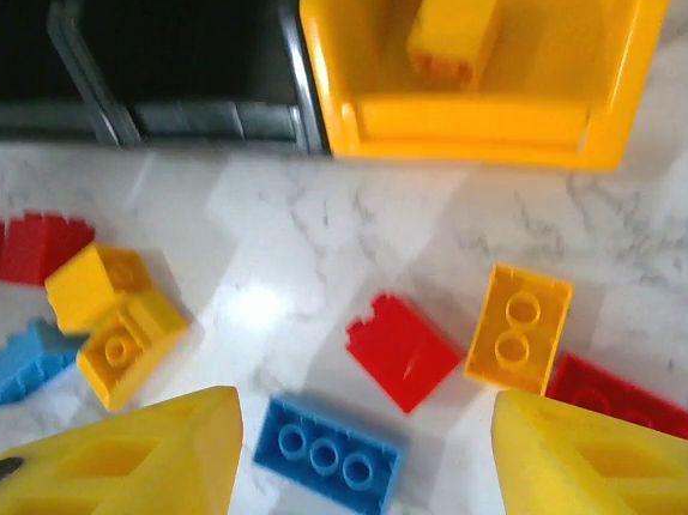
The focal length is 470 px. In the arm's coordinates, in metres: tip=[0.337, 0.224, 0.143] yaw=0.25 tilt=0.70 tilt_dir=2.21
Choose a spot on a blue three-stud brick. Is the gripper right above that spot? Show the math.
Blue three-stud brick: at (326, 449)
Where the gripper would land: (445, 373)
Error right in the image ≈ -0.056 m
Error up in the image ≈ -0.035 m
Image right, in the arm's axes = (cos(yaw), sin(yaw)) = (cos(0.25), sin(0.25)) = (0.969, 0.247)
Image up, in the arm's axes = (-sin(yaw), cos(yaw)) = (-0.247, 0.969)
Move = error right × image right + error up × image up = -0.056 × (0.969, 0.247) + (-0.035) × (-0.247, 0.969) = (-0.046, -0.048) m
New position = tip + move = (0.337, 0.224) + (-0.046, -0.048) = (0.291, 0.176) m
Distance to move = √((-0.046)² + (-0.048)²) = 0.066 m
Lined up (within 0.02 m)? 0.066 ≥ 0.02, so no
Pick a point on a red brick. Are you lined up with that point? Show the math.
Red brick: at (403, 351)
Where the gripper would land: (445, 373)
Error right in the image ≈ -0.017 m
Error up in the image ≈ 0.009 m
Image right, in the arm's axes = (cos(yaw), sin(yaw)) = (cos(0.25), sin(0.25)) = (0.969, 0.247)
Image up, in the arm's axes = (-sin(yaw), cos(yaw)) = (-0.247, 0.969)
Move = error right × image right + error up × image up = -0.017 × (0.969, 0.247) + 0.009 × (-0.247, 0.969) = (-0.019, 0.005) m
New position = tip + move = (0.337, 0.224) + (-0.019, 0.005) = (0.318, 0.229) m
Distance to move = √((-0.019)² + 0.005²) = 0.01965 m
Lined up (within 0.02 m)? 0.01965 < 0.02, so yes
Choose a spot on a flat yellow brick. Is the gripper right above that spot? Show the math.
Flat yellow brick: at (519, 326)
Where the gripper would land: (445, 373)
Error right in the image ≈ 0.028 m
Error up in the image ≈ 0.019 m
Image right, in the arm's axes = (cos(yaw), sin(yaw)) = (cos(0.25), sin(0.25)) = (0.969, 0.247)
Image up, in the arm's axes = (-sin(yaw), cos(yaw)) = (-0.247, 0.969)
Move = error right × image right + error up × image up = 0.028 × (0.969, 0.247) + 0.019 × (-0.247, 0.969) = (0.022, 0.025) m
New position = tip + move = (0.337, 0.224) + (0.022, 0.025) = (0.359, 0.249) m
Distance to move = √(0.022² + 0.025²) = 0.033 m
Lined up (within 0.02 m)? 0.033 ≥ 0.02, so no
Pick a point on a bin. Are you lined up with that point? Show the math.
Bin: at (556, 30)
Where the gripper would land: (445, 373)
Error right in the image ≈ 0.054 m
Error up in the image ≈ 0.155 m
Image right, in the arm's axes = (cos(yaw), sin(yaw)) = (cos(0.25), sin(0.25)) = (0.969, 0.247)
Image up, in the arm's axes = (-sin(yaw), cos(yaw)) = (-0.247, 0.969)
Move = error right × image right + error up × image up = 0.054 × (0.969, 0.247) + 0.155 × (-0.247, 0.969) = (0.014, 0.164) m
New position = tip + move = (0.337, 0.224) + (0.014, 0.164) = (0.351, 0.388) m
Distance to move = √(0.014² + 0.164²) = 0.165 m
Lined up (within 0.02 m)? 0.165 ≥ 0.02, so no
